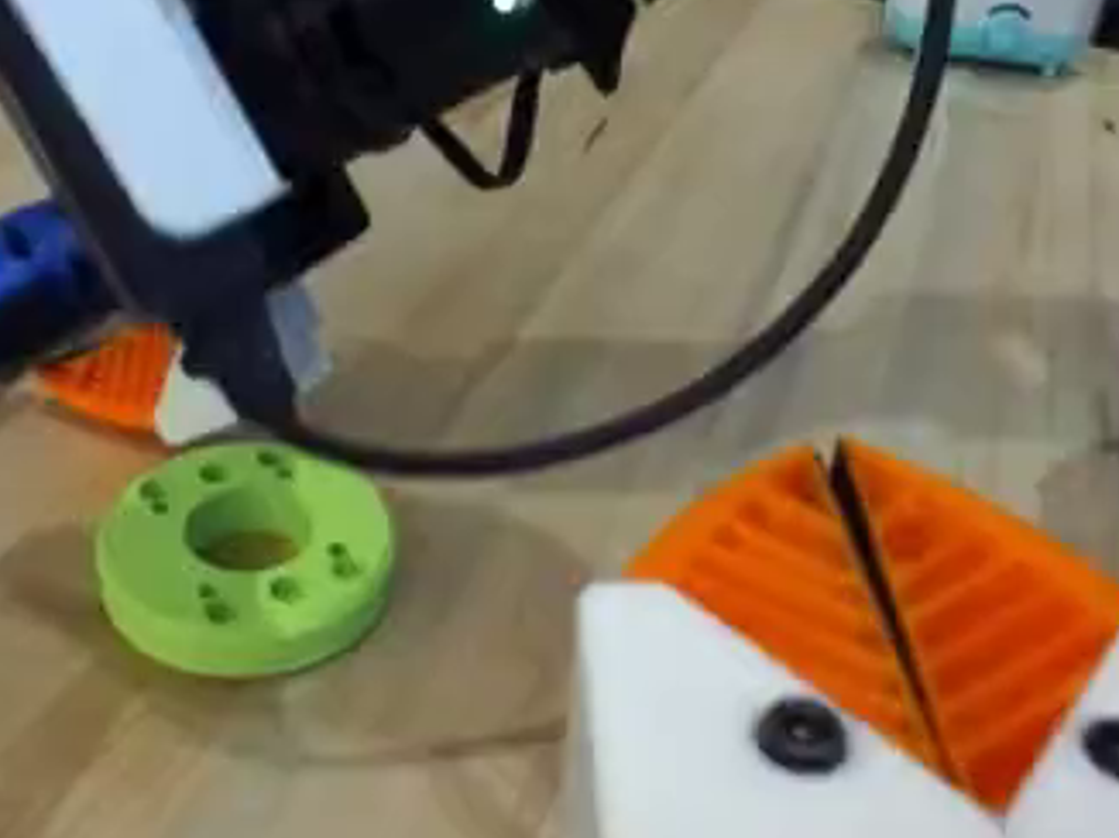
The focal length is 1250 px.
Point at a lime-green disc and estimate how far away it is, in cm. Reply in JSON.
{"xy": [245, 537], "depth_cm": 39.5}
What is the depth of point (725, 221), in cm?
60.5
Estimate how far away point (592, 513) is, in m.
0.43
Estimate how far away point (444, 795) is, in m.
0.33
